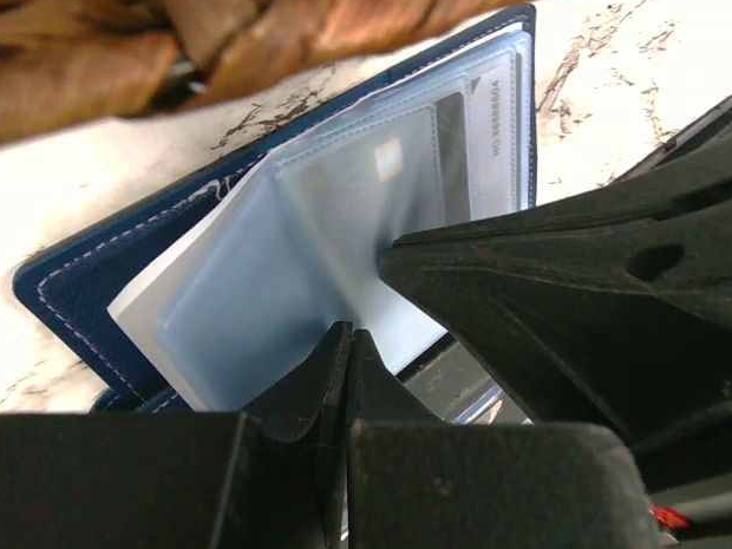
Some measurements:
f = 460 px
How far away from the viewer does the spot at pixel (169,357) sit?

It's about 11.0 cm away.

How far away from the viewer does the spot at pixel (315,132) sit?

It's about 11.5 cm away.

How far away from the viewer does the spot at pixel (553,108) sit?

It's about 17.6 cm away.

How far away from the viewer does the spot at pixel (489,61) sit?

It's about 13.2 cm away.

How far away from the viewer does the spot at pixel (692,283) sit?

It's about 7.0 cm away.

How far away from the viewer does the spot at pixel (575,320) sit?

It's about 10.3 cm away.

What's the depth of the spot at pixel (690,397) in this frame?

8.6 cm or so.

